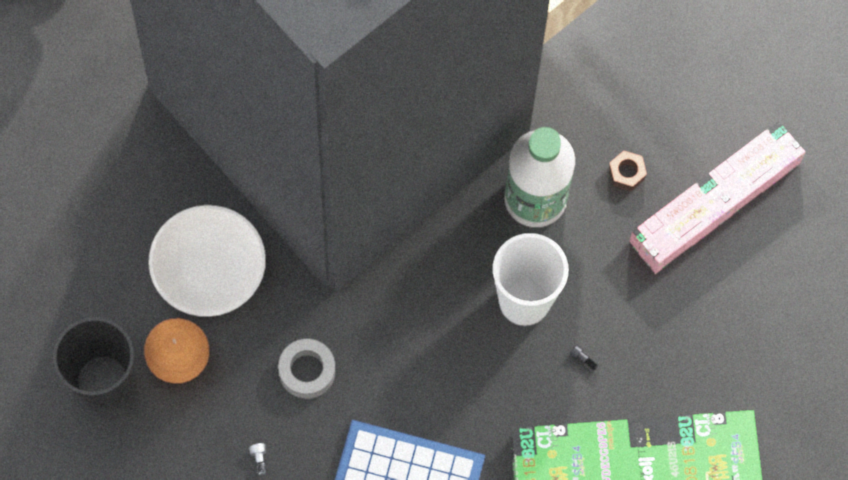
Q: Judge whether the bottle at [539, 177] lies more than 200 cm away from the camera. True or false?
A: true
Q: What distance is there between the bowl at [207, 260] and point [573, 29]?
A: 43 cm
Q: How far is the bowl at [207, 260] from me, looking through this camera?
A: 262 cm
